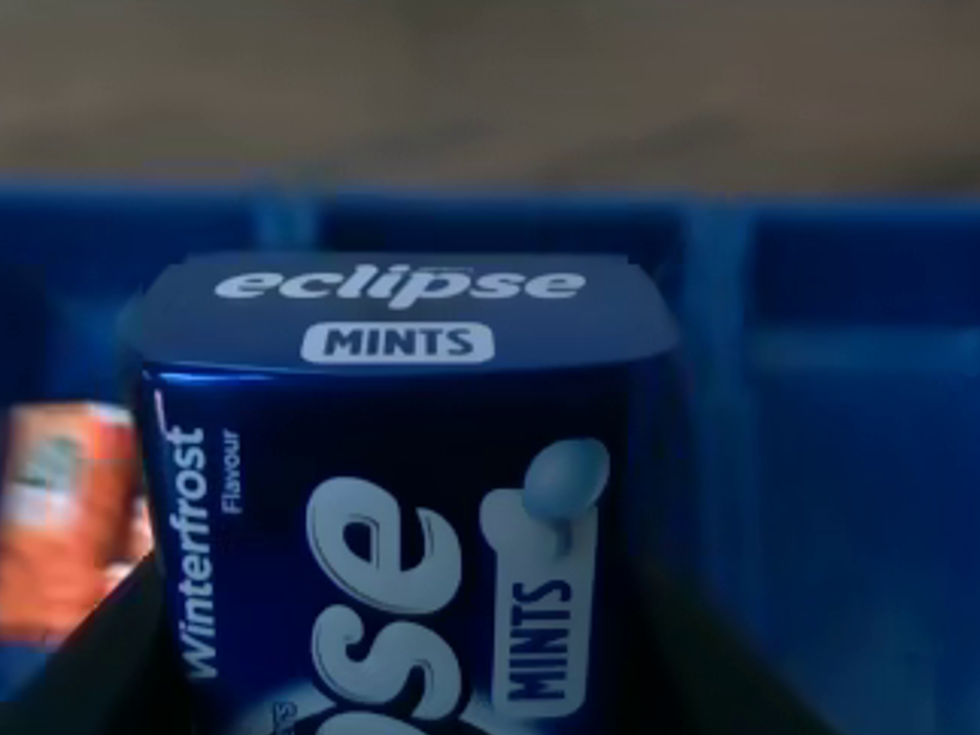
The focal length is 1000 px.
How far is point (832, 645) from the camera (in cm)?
26.0
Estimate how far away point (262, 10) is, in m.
0.351
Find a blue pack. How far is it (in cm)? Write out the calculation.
Position in the image: (389, 393)
Edge pixels: (153, 513), (620, 513)
Size in the image = 620 - 153 = 467 px
True size ≈ 2.8 cm
Distance from the camera = focal length × true size / size in the image = 1000 × 2.8 / 467 = 6.0 cm
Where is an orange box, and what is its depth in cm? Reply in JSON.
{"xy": [74, 529], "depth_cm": 26.3}
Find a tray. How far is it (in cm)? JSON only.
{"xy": [942, 451], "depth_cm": 27.6}
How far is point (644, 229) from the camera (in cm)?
22.7
